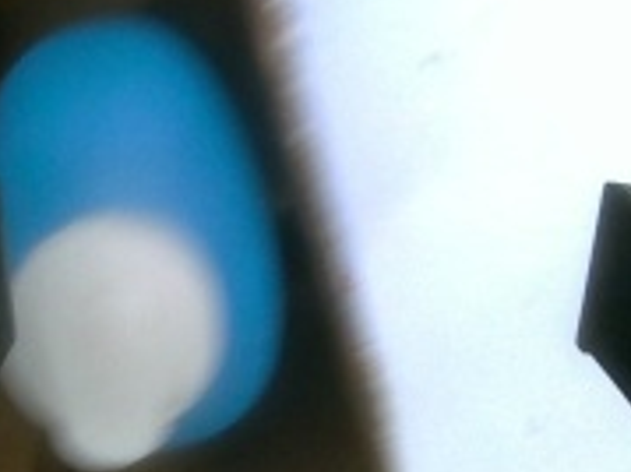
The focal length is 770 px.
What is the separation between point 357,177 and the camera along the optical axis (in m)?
0.309

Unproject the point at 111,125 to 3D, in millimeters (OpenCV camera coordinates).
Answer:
(-45, -24, 162)

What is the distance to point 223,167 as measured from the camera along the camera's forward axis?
16.9 cm

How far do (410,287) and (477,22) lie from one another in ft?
0.355

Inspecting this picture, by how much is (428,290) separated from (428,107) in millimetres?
75

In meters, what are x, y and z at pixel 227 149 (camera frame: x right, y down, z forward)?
(-0.020, -0.020, 0.172)

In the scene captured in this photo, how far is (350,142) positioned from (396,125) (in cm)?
1.9

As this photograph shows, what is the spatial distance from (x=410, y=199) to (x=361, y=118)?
0.127 feet

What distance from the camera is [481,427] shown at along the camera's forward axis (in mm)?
340

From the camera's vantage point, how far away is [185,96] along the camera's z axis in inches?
6.67

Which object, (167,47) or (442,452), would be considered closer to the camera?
(167,47)

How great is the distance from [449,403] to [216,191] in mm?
203

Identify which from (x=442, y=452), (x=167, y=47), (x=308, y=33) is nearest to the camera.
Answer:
(x=167, y=47)

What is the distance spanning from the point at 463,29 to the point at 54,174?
0.193 metres

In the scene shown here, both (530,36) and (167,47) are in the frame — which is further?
(530,36)

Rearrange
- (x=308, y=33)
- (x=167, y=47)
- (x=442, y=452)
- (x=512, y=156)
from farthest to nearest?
(x=442, y=452) → (x=512, y=156) → (x=308, y=33) → (x=167, y=47)

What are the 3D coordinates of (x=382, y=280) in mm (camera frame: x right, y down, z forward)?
(26, 18, 320)

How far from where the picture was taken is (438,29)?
29.9cm

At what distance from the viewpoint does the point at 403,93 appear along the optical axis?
0.303 meters

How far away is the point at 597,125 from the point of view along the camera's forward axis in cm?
31.5

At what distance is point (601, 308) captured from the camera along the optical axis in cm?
10.8

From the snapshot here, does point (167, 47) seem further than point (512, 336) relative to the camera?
No

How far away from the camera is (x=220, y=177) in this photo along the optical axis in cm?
16.8
